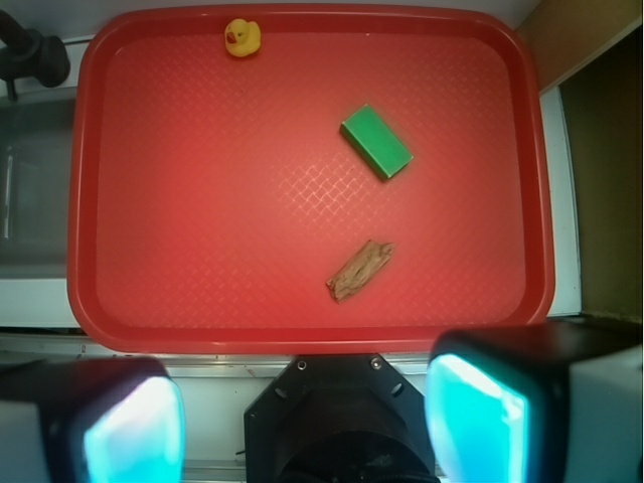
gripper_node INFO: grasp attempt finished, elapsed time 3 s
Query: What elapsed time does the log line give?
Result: 3 s
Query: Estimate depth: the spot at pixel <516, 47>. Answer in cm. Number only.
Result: 30.2
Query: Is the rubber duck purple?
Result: No, it's yellow.
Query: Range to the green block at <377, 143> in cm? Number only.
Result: 29.8
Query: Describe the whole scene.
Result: A camera looks down on a rimmed tray with a few small objects spread out on it. The tray sits on a pale surface beside a grey basin, with wooden panels on the right. Dark gripper parts with glowing cyan areas show along the bottom edge.
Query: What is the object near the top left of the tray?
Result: A small toy duck.
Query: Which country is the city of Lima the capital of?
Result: Peru.
